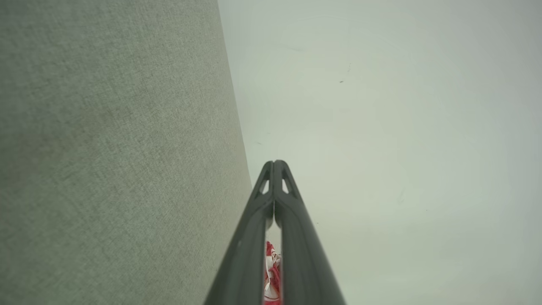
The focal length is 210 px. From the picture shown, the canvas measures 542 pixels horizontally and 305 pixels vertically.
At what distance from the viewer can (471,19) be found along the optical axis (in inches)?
14.66

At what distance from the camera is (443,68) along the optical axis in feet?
1.398

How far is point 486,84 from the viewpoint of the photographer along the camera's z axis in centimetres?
41.3
